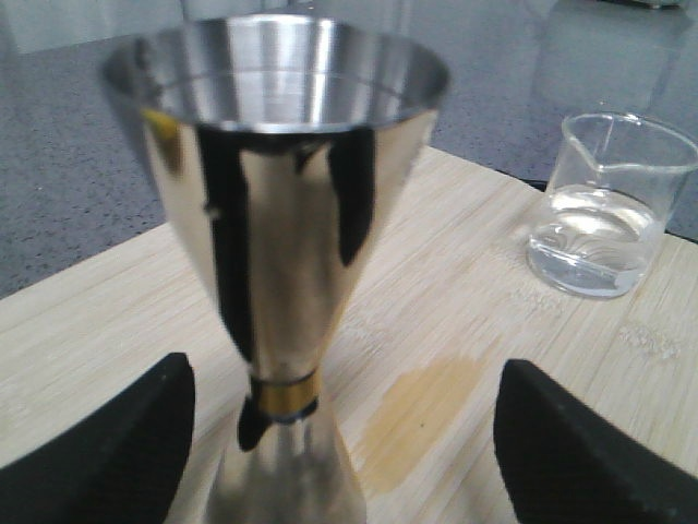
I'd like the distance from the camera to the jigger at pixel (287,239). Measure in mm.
Depth: 68mm.
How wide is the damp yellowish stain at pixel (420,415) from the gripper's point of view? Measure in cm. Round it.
Best guess: 2cm.
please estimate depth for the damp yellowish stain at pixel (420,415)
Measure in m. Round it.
It's about 0.17m away.
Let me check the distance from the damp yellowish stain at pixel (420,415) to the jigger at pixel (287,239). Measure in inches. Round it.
~5in
